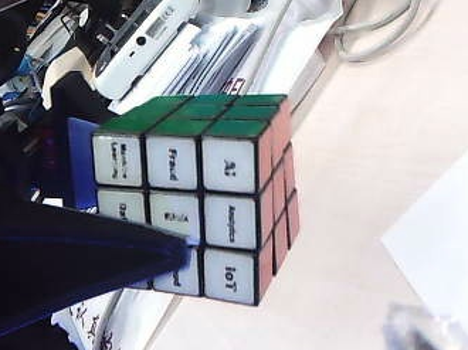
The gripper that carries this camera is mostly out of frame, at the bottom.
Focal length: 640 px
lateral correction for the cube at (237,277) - right
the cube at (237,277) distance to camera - 21 centimetres
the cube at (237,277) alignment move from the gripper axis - right by 2 centimetres, down by 8 centimetres
